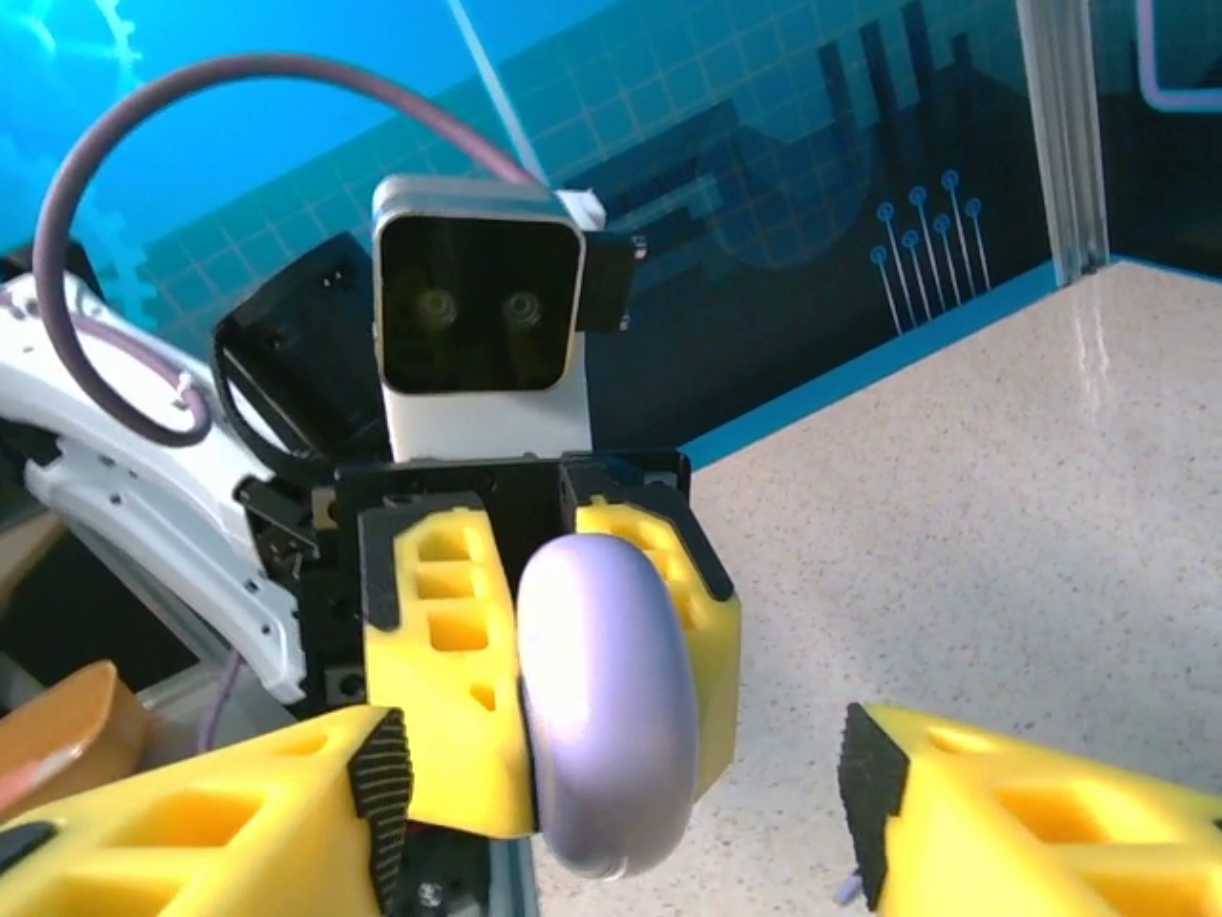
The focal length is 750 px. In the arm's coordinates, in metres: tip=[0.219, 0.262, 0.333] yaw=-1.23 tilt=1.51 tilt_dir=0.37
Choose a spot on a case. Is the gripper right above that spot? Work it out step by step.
Case: pixel (606, 726)
Spot straight below the gripper: (629, 750)
Error right in the picture: about -0.001 m
Error up in the picture: about 0.003 m
Picture right, in the arm's axes = (cos(yaw), sin(yaw)) = (cos(-1.23), sin(-1.23)) = (0.334, -0.942)
Picture up, in the arm's axes = (-sin(yaw), cos(yaw)) = (0.942, 0.334)
Move = error right * picture right + error up * picture up = -0.001 * (0.334, -0.942) + 0.003 * (0.942, 0.334) = (0.002, 0.002) m
New position = tip + move = (0.219, 0.262) + (0.002, 0.002) = (0.221, 0.264) m
Length of the move = sqrt(0.002^2 + 0.002^2) = 0.003 m
Lined up (within 0.02 m)? 0.003 < 0.02, so yes
